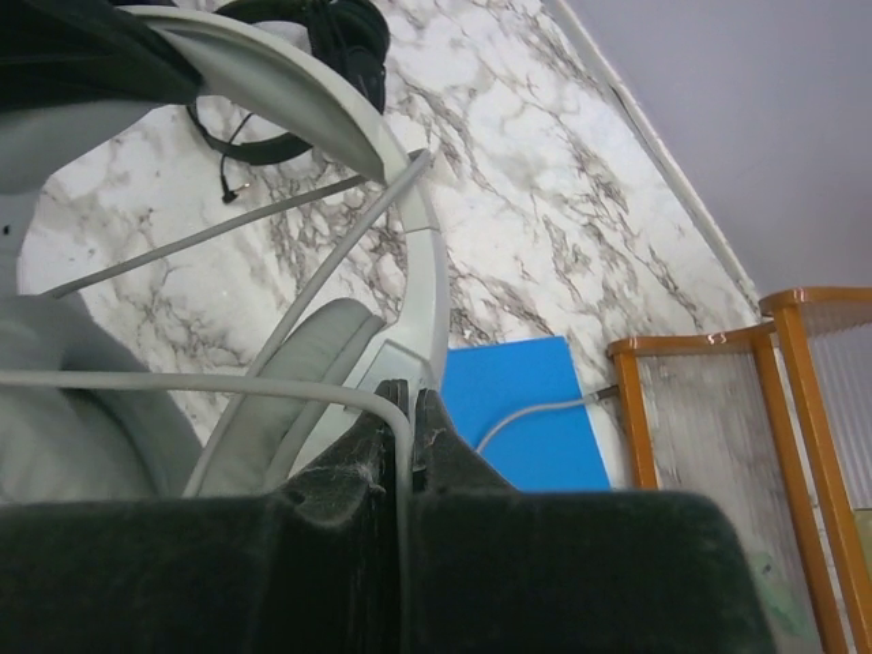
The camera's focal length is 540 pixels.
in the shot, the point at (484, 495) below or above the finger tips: Below.
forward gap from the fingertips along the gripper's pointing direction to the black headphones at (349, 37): 40.0 cm.
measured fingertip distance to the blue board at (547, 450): 33.0 cm.
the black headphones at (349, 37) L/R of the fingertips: Left.
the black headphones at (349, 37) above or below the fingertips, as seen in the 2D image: Above.
